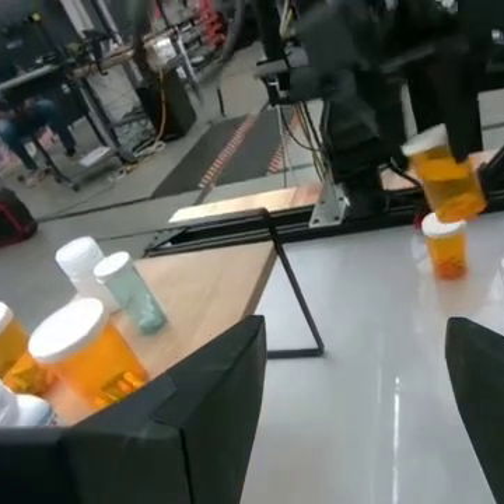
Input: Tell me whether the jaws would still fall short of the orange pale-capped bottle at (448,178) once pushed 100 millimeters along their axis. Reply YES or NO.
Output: YES
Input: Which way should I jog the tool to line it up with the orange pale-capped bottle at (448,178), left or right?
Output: Right, that's it.
